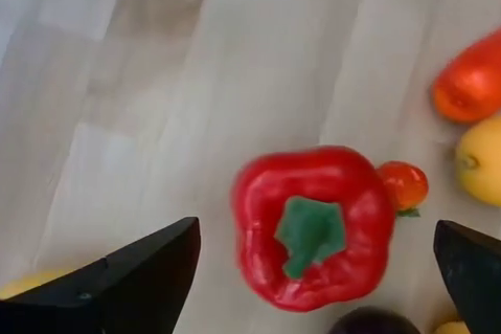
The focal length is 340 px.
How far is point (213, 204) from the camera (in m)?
0.21
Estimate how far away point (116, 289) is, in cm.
7.0
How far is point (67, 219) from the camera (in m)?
0.19
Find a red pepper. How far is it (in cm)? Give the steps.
Location: (314, 209)
Opposite edges: (238, 240), (394, 217)
Span in the image = √((394 − 238)² + (240 − 217)²) = 158 px
Real span ≈ 6.8 cm
Distance = focal length × real span ÷ span in the image = 340 × 6.8 ÷ 158 = 14.6 cm
